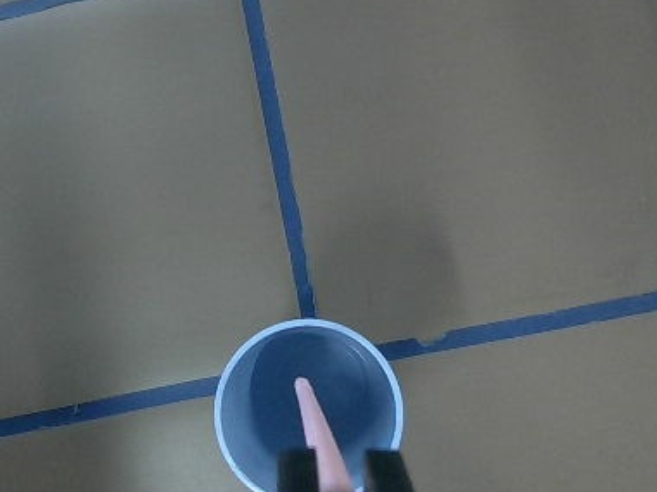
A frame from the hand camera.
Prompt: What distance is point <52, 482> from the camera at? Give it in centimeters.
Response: Around 45.0cm.

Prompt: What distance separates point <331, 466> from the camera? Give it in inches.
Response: Around 6.3in.

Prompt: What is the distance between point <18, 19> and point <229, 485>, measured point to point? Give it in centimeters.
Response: Around 29.6cm.

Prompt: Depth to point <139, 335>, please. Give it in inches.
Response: Around 17.7in.

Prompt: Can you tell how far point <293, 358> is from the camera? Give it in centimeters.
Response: Around 40.9cm.

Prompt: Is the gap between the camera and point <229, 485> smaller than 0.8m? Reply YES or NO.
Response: YES.

